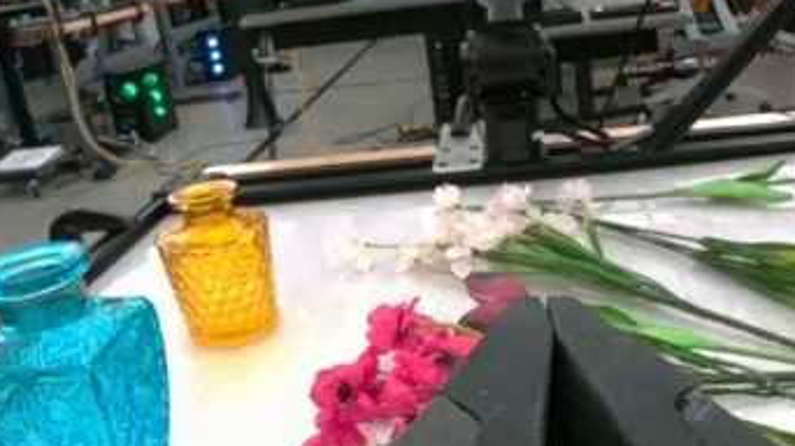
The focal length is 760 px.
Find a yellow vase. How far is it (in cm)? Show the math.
Location: (215, 245)
Edge pixels: (206, 181), (225, 345)
Span in pixels = √((225 - 206)² + (345 - 181)²) = 165 px
Real span ≈ 11.3 cm
Depth = focal length × real span / span in pixels = 760 × 11.3 / 165 = 52.0 cm
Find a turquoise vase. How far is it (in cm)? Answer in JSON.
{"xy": [59, 389], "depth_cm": 31.7}
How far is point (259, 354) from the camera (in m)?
0.501
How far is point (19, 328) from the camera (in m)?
0.322
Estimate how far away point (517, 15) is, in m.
0.710
